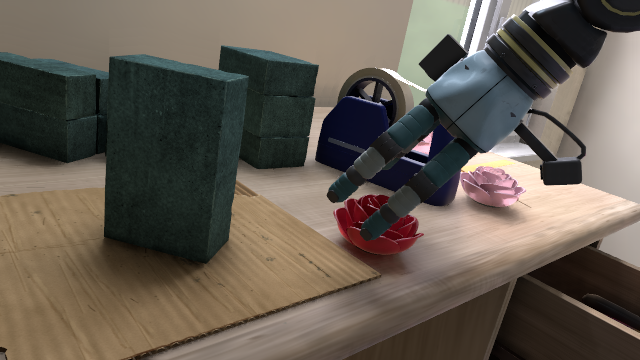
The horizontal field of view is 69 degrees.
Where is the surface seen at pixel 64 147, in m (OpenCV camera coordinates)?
(-0.257, -0.033, 0.468)

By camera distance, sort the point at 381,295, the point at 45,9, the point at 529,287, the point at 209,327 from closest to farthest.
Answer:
the point at 209,327 → the point at 381,295 → the point at 529,287 → the point at 45,9

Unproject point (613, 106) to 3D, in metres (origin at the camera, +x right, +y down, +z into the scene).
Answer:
(1.259, -0.315, 1.994)

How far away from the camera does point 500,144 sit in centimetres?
195.4

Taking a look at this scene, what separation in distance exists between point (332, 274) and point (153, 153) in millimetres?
156

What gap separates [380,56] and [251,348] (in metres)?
1.04

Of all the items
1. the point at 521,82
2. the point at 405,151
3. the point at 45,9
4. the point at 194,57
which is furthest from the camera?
the point at 194,57

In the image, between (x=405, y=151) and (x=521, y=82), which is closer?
(x=521, y=82)

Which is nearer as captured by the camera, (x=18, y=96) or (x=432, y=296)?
(x=432, y=296)

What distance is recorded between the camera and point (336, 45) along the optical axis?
1091 mm

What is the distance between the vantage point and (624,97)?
6.434 feet

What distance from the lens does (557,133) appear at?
6.916 ft

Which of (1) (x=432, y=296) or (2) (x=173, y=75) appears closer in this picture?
(2) (x=173, y=75)

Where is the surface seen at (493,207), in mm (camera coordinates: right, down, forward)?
(217, 34, 582)

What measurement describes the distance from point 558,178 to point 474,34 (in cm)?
142.4

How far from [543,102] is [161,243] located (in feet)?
6.58

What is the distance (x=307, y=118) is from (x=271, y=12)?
45.9 centimetres

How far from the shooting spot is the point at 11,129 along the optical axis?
0.48 metres

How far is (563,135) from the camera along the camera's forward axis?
84.91 inches

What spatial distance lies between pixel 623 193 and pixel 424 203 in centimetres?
186.1

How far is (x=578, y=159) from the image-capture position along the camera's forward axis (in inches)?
13.03

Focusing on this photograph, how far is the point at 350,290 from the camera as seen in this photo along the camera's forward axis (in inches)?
13.42

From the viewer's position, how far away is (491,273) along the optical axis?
0.42 metres
